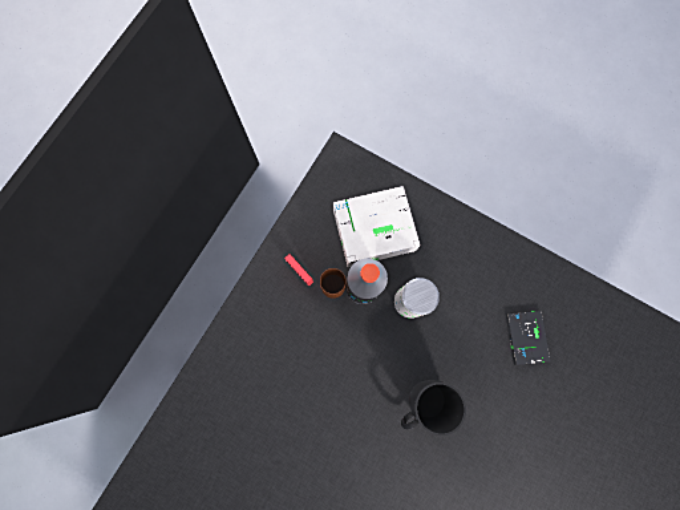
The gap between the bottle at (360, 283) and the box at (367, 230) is 13mm.
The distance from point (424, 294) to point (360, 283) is 127mm.
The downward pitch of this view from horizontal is 79 deg.
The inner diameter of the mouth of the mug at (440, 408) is 80mm.
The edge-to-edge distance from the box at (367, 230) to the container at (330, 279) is 25mm.
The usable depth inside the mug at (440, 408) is 109mm.
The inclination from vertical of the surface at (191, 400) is 90 deg.
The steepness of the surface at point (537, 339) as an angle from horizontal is 0 deg.
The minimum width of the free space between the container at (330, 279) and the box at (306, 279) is 17mm.
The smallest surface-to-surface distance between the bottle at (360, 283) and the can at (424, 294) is 33mm.
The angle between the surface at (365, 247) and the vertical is 90 deg.
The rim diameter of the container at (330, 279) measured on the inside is 47mm.
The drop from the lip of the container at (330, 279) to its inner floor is 76mm.
